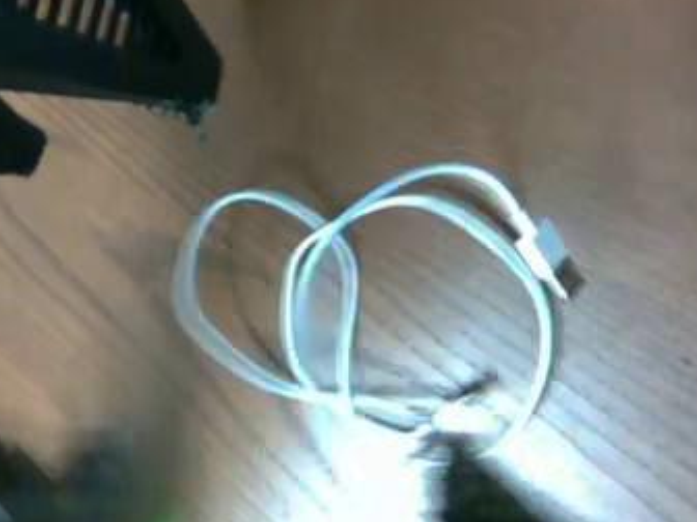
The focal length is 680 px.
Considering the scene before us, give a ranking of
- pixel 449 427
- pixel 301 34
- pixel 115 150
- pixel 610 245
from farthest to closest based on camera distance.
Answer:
pixel 115 150
pixel 301 34
pixel 449 427
pixel 610 245

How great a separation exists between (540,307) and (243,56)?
0.178 metres

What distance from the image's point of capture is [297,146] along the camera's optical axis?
0.312 m

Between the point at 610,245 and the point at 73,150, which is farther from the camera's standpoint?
the point at 73,150

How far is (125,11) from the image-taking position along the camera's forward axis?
0.466 ft

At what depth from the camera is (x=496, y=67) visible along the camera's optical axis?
274 mm

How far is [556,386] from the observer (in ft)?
0.888

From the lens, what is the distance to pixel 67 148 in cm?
37.5

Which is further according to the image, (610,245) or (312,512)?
(312,512)

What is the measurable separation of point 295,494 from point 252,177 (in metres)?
0.153

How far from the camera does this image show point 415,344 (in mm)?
293

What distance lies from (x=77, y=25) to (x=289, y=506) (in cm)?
25.4

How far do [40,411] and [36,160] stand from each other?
22.5 cm

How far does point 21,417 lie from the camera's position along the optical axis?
40.1cm

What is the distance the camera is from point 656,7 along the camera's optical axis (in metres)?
0.252

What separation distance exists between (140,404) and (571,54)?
0.269 m

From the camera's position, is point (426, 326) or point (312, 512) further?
point (312, 512)

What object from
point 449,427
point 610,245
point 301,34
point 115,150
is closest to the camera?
point 610,245

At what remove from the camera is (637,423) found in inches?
10.24

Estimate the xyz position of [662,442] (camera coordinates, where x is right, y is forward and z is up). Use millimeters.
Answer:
(111, 257, -65)

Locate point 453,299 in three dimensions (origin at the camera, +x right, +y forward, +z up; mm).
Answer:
(42, 286, -16)

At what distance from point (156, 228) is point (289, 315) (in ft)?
0.299

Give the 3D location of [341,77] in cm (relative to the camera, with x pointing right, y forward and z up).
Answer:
(-0.4, 30.2, 8.2)
